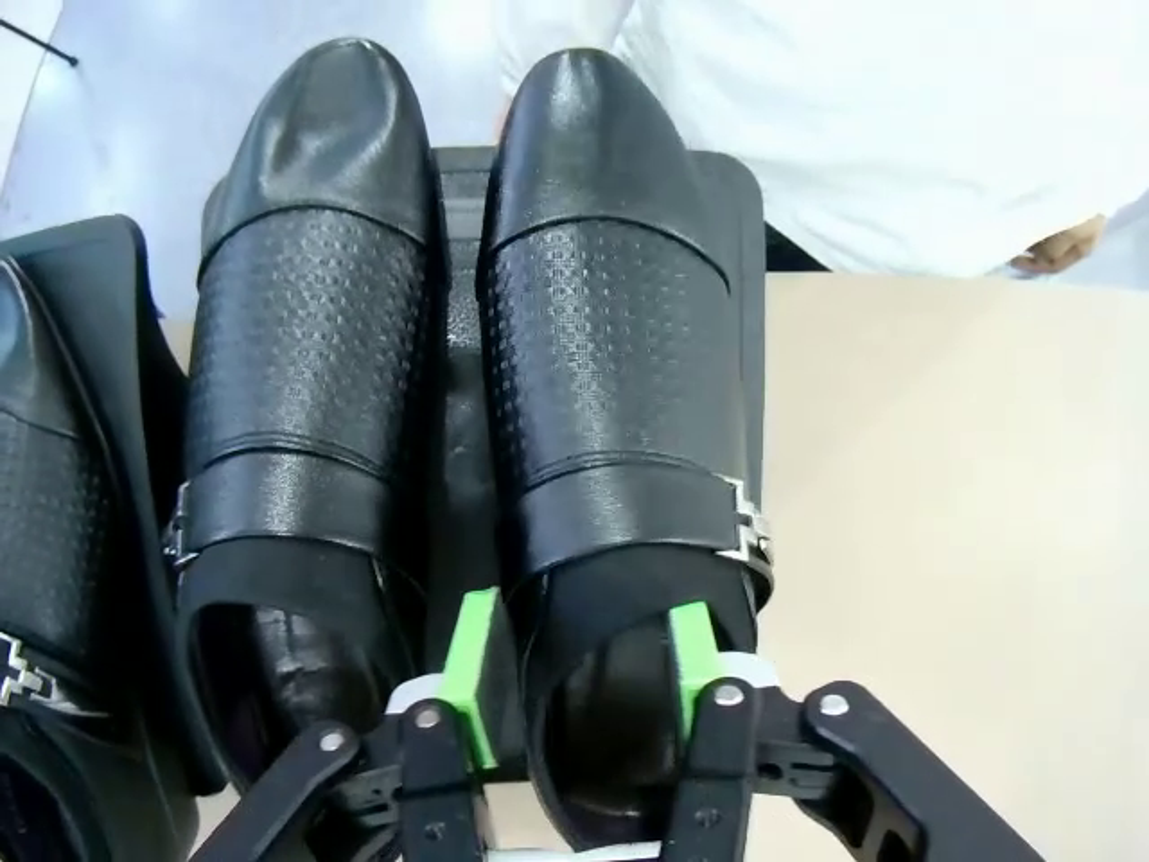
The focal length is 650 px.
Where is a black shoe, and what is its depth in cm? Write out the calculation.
Pixel: (613, 340)
Opposite edges: (493, 457), (743, 432)
Span in the image = sqrt((743 - 493)^2 + (457 - 432)^2) = 251 px
Real span ≈ 6.0 cm
Depth = focal length * real span / span in the image = 650 * 6.0 / 251 = 15.5 cm
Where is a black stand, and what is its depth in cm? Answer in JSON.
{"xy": [74, 61], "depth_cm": 116.4}
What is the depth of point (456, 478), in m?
0.229
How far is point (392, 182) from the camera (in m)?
0.179
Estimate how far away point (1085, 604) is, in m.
0.361
